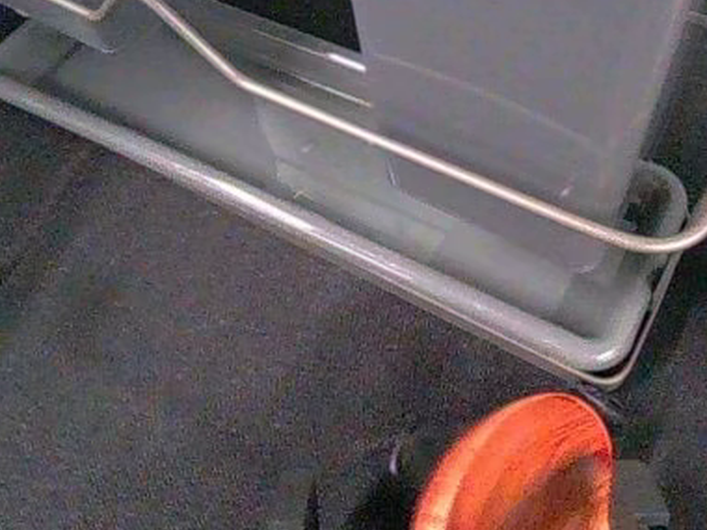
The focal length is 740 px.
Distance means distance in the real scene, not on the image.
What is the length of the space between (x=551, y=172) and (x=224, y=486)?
126 millimetres

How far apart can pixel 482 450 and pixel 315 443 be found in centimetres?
5.4

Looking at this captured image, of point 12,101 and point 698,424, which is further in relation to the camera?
point 12,101

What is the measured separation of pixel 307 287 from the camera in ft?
0.74

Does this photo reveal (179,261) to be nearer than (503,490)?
No

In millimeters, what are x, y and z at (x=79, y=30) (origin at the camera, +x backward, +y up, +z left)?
(-214, 68, 79)

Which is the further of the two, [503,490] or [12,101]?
[12,101]

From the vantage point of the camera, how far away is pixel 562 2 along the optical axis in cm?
10.3

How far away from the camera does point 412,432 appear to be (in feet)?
0.67

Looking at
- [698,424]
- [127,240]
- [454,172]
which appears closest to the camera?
[454,172]

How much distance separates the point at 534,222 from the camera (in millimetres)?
161

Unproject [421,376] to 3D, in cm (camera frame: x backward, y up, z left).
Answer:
(-21.0, -3.2, -2.0)

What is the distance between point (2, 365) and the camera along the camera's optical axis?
23.0cm

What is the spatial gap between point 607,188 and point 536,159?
15 millimetres

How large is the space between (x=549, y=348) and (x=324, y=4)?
0.16m

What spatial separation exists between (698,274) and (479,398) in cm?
7.6

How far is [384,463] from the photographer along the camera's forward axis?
0.20 meters

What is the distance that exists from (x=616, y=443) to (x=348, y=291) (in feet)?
0.29

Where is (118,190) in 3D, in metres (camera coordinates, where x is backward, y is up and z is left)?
(-0.251, 0.025, 0.078)

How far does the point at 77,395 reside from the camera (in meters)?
0.22

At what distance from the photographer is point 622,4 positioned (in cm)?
9.7

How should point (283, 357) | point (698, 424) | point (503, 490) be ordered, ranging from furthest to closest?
1. point (283, 357)
2. point (698, 424)
3. point (503, 490)

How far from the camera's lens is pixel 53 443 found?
218mm
